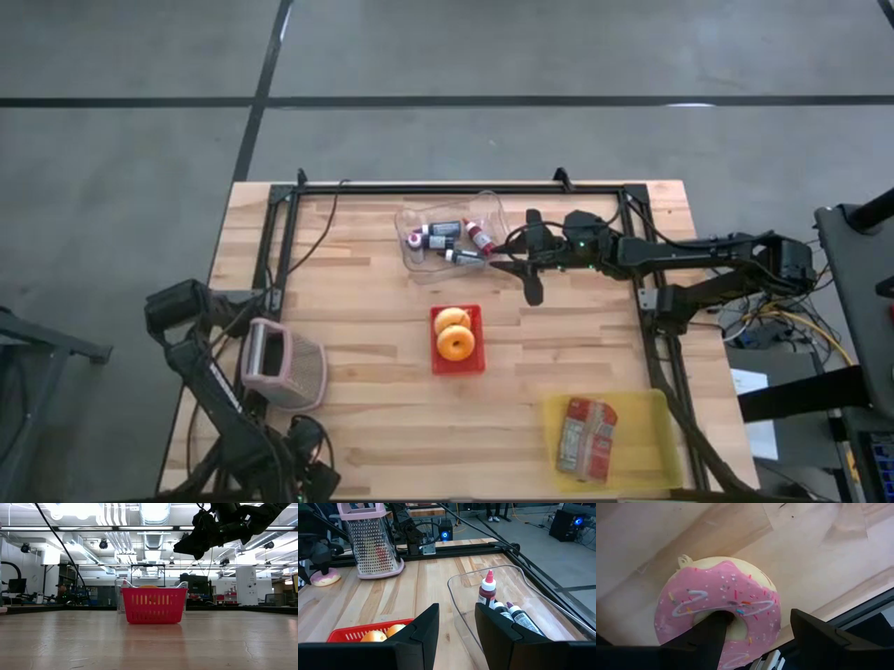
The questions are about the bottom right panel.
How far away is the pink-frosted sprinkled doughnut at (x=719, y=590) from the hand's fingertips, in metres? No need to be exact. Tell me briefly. Something like 0.04 metres.
